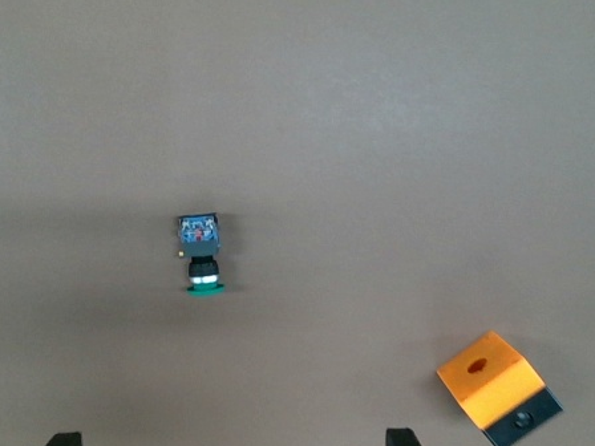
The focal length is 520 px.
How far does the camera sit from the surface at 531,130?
About 50.1 cm.
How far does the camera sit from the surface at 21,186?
About 49.5 cm.
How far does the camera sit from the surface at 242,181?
About 50.1 cm.
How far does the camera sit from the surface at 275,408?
About 53.6 cm.
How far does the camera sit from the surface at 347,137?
About 49.7 cm.
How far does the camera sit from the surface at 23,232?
About 50.1 cm.
